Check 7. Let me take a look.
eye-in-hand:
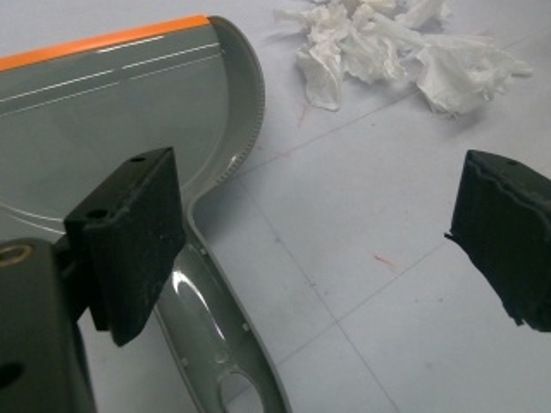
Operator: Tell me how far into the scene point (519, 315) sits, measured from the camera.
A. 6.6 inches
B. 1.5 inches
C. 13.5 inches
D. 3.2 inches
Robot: D.
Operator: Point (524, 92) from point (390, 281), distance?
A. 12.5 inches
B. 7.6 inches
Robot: B.
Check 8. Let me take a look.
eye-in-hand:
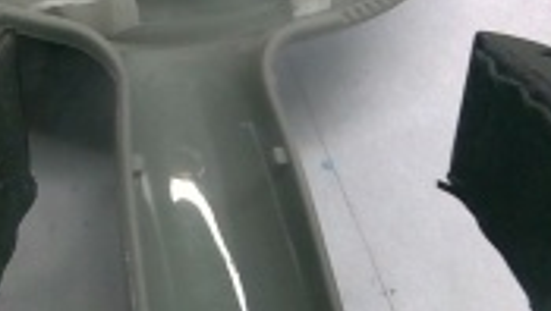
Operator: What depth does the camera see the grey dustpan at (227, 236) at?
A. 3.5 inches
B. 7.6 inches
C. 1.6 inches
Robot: A.
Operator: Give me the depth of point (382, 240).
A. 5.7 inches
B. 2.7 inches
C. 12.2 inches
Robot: A.
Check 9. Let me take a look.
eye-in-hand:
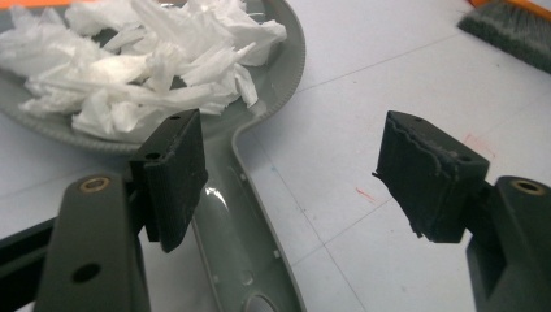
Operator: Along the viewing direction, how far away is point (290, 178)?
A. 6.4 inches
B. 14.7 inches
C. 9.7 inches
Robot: A.
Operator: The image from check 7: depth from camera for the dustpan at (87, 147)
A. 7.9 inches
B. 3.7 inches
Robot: A.
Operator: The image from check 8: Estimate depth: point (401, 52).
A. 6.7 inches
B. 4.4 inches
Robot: A.
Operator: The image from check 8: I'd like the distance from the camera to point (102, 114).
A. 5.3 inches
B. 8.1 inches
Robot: A.
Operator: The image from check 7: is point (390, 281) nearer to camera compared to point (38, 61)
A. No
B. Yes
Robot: B.
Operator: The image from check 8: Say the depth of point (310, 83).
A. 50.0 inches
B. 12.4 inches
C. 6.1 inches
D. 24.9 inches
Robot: C.
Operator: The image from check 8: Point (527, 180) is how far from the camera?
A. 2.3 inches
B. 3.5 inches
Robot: B.
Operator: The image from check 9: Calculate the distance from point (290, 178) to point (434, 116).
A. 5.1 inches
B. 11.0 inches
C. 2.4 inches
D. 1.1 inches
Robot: A.
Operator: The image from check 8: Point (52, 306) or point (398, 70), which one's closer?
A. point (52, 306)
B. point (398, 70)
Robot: A.
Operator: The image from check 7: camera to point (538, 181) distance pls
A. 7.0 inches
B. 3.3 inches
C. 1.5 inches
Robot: B.
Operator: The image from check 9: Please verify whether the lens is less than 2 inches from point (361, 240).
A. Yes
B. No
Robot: B.
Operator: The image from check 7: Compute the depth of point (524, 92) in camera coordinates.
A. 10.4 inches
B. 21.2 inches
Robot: A.
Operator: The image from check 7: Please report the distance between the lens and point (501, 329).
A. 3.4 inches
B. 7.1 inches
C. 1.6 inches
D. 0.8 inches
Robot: B.
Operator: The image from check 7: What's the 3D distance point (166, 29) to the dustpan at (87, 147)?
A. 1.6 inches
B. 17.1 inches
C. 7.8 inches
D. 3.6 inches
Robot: D.
